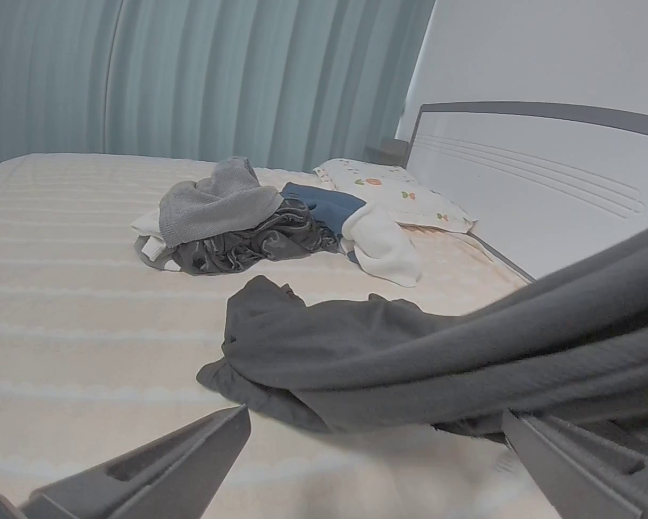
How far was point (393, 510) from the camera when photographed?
149mm

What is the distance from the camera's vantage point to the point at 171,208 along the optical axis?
36.6 centimetres

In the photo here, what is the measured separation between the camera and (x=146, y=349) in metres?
0.258

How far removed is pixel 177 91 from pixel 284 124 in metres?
0.628

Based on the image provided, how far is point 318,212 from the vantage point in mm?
502

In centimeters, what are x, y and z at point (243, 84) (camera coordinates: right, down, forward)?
(-46.0, -93.1, 135.6)

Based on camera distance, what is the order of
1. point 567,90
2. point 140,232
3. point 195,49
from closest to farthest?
point 140,232, point 567,90, point 195,49

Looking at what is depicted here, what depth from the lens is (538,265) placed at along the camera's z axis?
520mm

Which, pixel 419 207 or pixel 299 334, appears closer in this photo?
pixel 299 334

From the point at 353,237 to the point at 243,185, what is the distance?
203mm

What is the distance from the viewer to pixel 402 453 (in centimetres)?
19.3

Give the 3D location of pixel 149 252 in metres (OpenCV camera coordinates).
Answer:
(-0.254, -0.013, 0.375)

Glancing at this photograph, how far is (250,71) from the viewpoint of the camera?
1.327m

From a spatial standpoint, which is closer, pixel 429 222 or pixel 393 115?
pixel 429 222

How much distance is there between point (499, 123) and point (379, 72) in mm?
1023

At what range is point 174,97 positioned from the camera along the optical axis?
133.2 cm

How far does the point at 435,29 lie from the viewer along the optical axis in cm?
116.5

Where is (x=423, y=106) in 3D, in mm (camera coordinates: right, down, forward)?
(455, -749, 1187)

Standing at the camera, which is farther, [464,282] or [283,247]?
[464,282]

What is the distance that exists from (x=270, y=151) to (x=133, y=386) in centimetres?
151.7

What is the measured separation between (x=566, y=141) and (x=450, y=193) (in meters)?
0.476

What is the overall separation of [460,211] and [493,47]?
25.17 inches

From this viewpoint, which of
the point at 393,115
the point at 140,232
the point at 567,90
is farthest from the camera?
the point at 393,115
